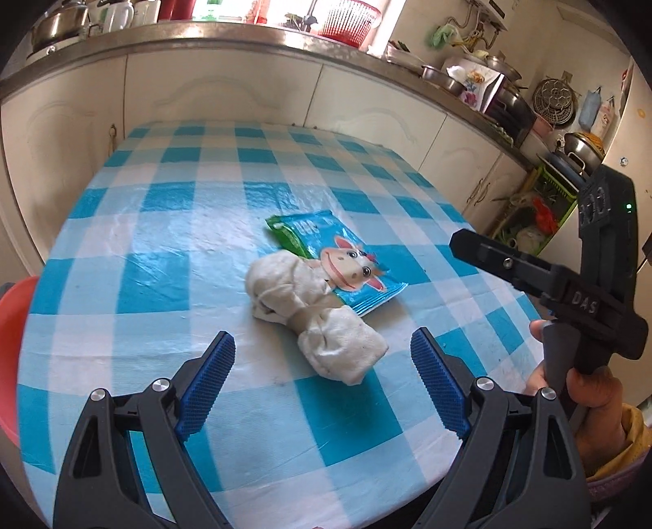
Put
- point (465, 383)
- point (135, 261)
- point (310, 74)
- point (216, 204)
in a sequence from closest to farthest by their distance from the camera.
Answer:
point (465, 383) → point (135, 261) → point (216, 204) → point (310, 74)

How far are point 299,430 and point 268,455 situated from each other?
0.02 m

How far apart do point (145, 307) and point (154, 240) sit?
67 mm

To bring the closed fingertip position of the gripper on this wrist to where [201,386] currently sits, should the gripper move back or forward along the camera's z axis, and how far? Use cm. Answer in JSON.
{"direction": "back", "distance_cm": 5.5}

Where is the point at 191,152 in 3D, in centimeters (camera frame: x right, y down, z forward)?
(-18.7, -16.3, 29.7)

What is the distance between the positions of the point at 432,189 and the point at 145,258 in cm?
50.7

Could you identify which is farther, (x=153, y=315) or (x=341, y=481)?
(x=153, y=315)

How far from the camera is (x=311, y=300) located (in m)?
0.15

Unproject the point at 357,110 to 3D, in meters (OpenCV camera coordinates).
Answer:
(0.083, -0.369, 0.508)

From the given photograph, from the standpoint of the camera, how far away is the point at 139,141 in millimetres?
289

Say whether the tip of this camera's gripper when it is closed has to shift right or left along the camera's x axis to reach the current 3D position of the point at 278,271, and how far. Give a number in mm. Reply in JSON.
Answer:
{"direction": "left", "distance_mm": 26}

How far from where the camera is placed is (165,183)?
0.758ft

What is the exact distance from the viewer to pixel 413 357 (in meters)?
0.11

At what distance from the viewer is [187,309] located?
5.80 inches

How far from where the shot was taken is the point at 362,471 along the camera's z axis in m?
0.11

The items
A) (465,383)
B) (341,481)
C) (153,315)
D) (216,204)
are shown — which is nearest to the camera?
(465,383)

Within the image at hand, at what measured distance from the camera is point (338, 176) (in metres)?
0.36

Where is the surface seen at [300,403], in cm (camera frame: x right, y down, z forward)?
(-1.3, 7.9, 12.9)

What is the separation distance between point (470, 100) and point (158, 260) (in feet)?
4.06

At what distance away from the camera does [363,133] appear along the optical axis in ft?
1.84

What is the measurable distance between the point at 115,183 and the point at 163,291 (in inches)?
7.27

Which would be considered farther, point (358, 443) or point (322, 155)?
point (322, 155)

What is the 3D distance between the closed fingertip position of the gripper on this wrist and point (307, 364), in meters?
0.03

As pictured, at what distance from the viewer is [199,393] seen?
0.07 metres

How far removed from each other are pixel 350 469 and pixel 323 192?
290 millimetres

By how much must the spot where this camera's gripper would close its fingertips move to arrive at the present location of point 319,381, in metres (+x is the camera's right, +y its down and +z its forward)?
(-0.001, 0.036, 0.012)

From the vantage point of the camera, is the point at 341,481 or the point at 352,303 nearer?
the point at 341,481
